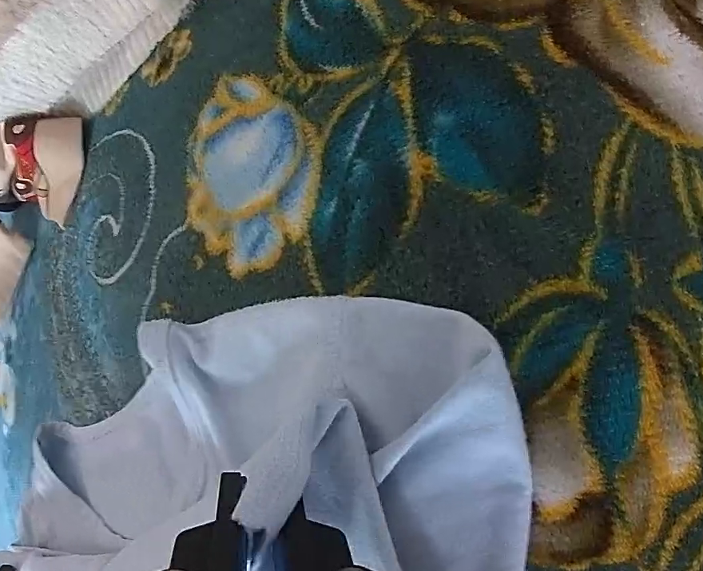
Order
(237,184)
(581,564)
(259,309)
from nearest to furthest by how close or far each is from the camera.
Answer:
(581,564) → (259,309) → (237,184)

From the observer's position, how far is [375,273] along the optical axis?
13.3 cm

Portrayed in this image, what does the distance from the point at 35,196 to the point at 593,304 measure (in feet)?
1.108

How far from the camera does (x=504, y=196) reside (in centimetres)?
11.3

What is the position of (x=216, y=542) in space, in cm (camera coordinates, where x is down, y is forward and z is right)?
(5.0, 8.4, -2.5)

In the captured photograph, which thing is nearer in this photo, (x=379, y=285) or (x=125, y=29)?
(x=379, y=285)

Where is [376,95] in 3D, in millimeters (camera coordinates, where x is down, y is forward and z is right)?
(-56, 137, 9)

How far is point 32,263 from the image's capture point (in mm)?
300

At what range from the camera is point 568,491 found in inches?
3.79

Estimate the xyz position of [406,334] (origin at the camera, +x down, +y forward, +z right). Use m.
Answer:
(0.012, 0.122, 0.014)

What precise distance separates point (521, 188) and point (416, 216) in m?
0.029

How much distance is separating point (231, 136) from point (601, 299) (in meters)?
0.138

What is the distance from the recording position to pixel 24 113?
0.754ft

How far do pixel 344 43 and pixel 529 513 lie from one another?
142 mm

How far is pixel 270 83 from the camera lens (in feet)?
0.539

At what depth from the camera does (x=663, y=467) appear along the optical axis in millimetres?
84

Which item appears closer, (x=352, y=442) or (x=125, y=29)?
(x=352, y=442)

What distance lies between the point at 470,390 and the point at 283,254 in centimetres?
7.5

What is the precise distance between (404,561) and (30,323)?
31.0 centimetres

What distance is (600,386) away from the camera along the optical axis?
0.096 metres

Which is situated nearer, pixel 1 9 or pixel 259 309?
pixel 259 309

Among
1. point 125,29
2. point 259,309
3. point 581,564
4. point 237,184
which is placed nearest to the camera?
point 581,564

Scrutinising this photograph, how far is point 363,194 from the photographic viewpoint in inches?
5.40
